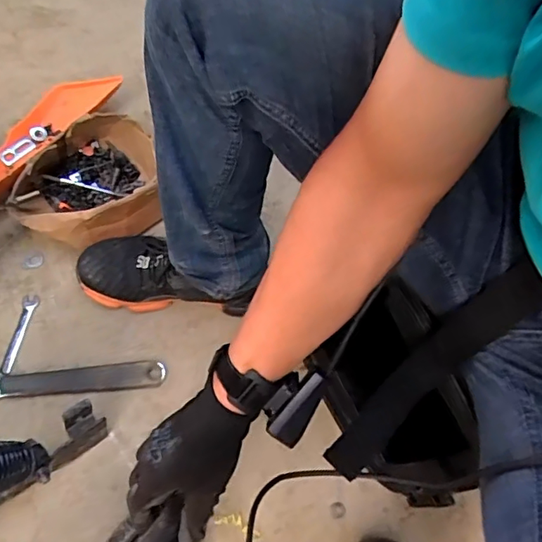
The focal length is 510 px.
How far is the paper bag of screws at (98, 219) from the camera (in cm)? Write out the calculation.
Edge pixels: (7, 201), (160, 202)
Physical size: about 22.8 cm
Apparent size = sqrt((160 - 7)^2 + (202 - 201)^2) = 153 px
Distance from the camera = focal length * physical size / apparent size = 510 * 22.8 / 153 = 76.0 cm
